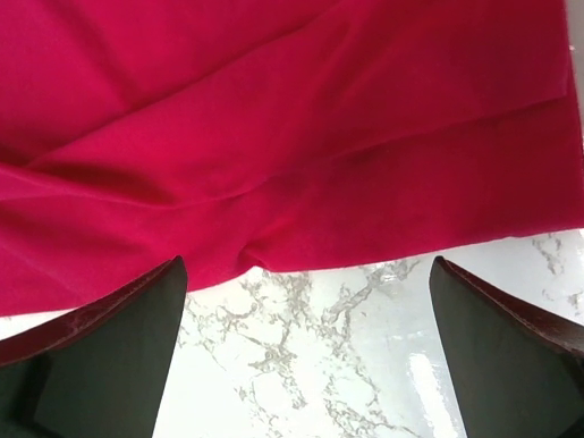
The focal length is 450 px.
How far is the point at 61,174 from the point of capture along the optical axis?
0.756ft

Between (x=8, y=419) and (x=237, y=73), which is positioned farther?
(x=237, y=73)

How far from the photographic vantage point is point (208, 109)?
18.7 cm

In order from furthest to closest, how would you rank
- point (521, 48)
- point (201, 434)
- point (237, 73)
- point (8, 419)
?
point (201, 434) > point (237, 73) > point (521, 48) > point (8, 419)

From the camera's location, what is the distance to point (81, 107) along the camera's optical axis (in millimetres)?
218

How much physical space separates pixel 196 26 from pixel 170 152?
0.06m

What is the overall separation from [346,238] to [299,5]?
0.09 m

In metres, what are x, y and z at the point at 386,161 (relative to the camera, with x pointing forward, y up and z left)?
(0.166, 0.022, -0.036)

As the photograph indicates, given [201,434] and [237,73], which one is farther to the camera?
[201,434]

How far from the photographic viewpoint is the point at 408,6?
0.14 metres

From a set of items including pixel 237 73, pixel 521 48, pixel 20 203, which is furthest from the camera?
pixel 20 203

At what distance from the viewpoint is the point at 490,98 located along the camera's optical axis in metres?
0.14

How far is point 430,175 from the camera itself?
160mm

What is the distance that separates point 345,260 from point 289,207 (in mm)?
32

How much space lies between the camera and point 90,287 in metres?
0.27

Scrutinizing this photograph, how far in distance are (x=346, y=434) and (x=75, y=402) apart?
0.633ft

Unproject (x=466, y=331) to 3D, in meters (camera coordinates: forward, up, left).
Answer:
(0.115, -0.030, -0.046)

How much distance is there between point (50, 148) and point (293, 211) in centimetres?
13.8

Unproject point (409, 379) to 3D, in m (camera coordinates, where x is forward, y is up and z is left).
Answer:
(0.209, -0.076, -0.056)

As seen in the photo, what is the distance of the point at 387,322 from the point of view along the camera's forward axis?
0.20 m

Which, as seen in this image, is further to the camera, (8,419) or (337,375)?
(337,375)

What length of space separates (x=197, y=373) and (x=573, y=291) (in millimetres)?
210

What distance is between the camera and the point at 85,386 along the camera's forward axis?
0.287 ft
